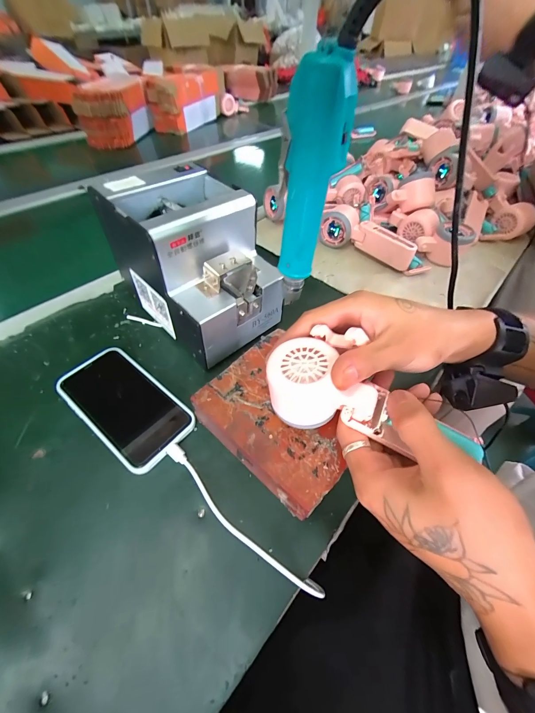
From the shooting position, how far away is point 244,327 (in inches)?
13.12

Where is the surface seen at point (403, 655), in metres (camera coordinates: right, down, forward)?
(0.131, 0.289, 0.282)

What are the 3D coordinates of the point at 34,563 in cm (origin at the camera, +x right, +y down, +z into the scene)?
(-17.8, 15.8, 22.2)

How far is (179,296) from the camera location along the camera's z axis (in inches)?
11.59

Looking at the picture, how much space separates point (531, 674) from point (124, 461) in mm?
290

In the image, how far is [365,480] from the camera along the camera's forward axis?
18.9 cm

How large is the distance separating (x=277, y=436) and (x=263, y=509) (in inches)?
2.53

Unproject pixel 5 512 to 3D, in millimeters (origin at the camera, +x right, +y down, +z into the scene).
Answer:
(-218, 129, 242)

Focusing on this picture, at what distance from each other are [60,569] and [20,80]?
1.171m

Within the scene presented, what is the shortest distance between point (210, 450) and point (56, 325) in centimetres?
25.3

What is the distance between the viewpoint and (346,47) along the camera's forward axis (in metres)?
0.168

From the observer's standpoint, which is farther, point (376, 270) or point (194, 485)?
point (376, 270)

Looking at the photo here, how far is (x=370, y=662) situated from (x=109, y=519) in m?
0.288

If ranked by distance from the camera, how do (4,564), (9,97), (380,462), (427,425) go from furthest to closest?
(9,97), (4,564), (380,462), (427,425)

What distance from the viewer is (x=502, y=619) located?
0.483ft

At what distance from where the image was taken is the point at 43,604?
206 millimetres

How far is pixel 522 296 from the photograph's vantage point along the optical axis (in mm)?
591

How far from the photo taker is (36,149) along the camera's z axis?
0.791 meters

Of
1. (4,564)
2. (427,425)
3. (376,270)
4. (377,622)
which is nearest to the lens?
(427,425)

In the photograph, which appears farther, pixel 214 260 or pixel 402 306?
pixel 214 260

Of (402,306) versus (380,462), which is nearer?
(380,462)

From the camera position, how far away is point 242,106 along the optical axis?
41.29 inches

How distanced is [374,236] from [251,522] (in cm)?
44.8
